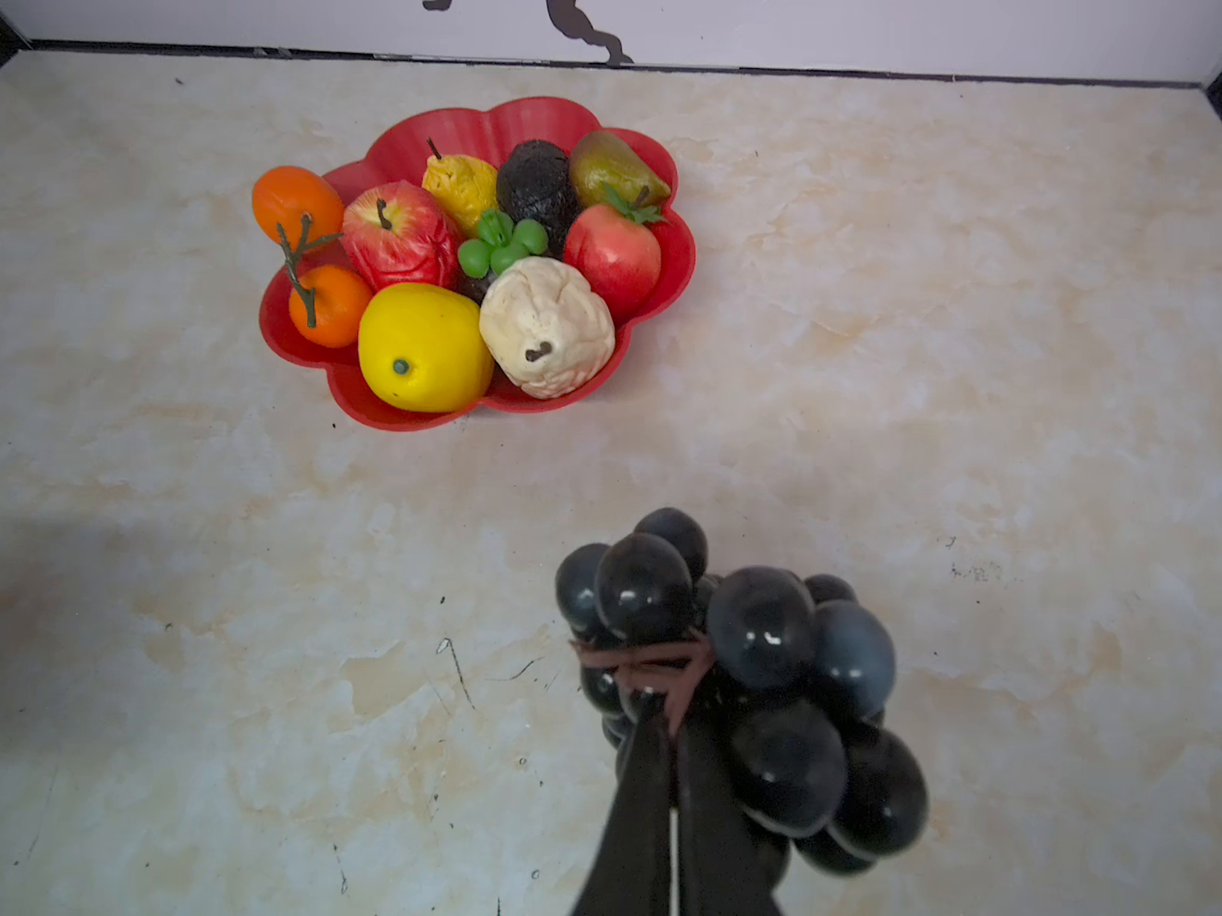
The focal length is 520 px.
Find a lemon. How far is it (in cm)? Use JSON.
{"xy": [425, 347], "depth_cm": 24.8}
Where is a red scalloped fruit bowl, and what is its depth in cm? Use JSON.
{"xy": [514, 119], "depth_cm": 36.7}
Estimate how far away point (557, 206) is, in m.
0.33
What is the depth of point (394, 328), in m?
0.25
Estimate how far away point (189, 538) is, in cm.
28.5
